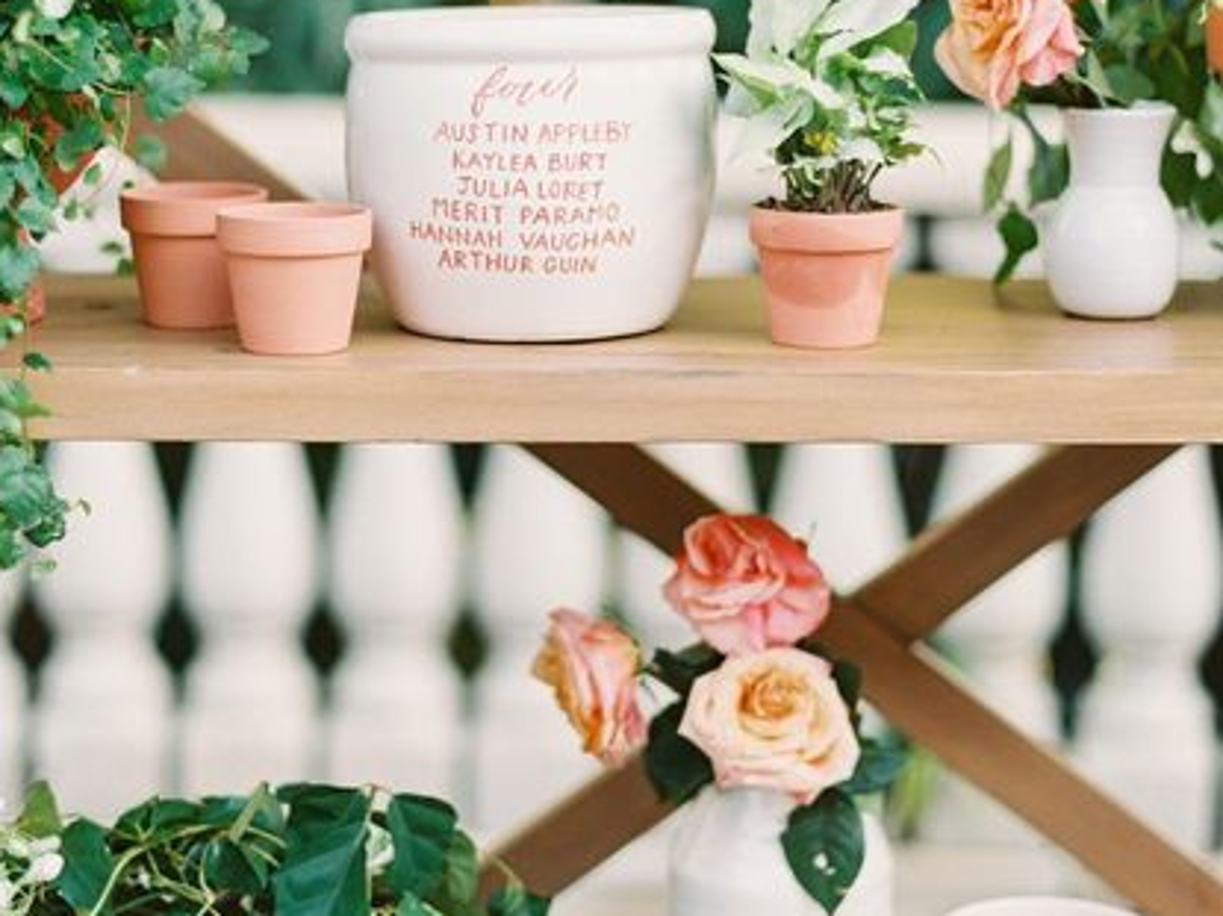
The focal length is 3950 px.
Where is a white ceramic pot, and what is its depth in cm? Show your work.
Pixel: (531, 163)
Opposite edges: (349, 157), (711, 172)
Span in pixels = sqrt((711 - 349)^2 + (172 - 157)^2) = 362 px
True span: about 14.9 cm
Distance = focal length * true span / span in pixels = 3950 * 14.9 / 362 = 162.6 cm
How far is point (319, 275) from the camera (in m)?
1.61
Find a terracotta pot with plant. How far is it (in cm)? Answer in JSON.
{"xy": [826, 145], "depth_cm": 162.7}
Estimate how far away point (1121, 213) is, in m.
1.70
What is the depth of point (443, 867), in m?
1.73
